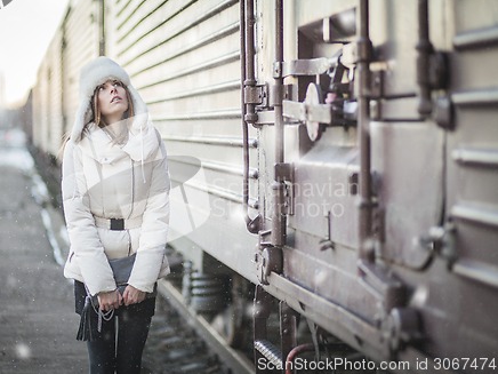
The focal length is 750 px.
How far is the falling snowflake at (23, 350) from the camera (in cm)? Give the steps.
Edge pixels: (14, 350), (30, 350)
Physical span ≈ 11.5 cm
Span in pixels = 30 - 14 = 16 px
Depth = focal length · physical span / span in pixels = 750 · 11.5 / 16 = 539.1 cm
